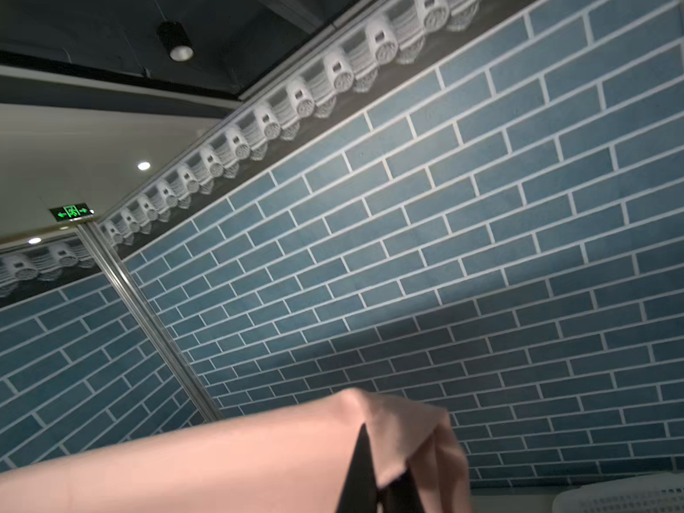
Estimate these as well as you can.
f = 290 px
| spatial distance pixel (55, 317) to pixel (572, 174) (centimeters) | 109.0 |
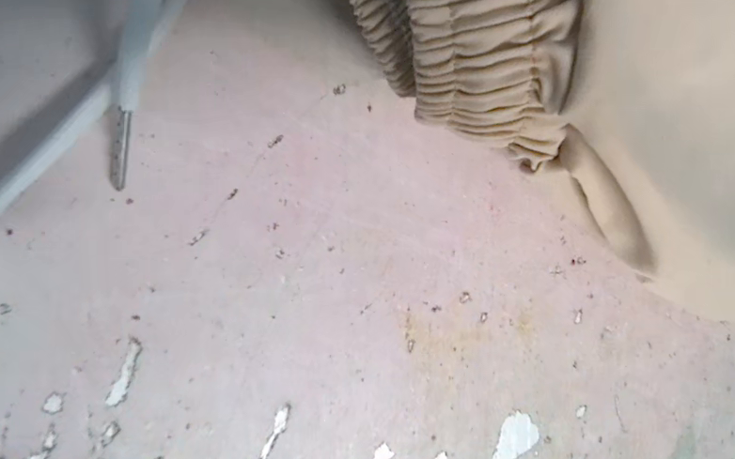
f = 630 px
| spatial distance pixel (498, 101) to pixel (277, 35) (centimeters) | 6.2 |
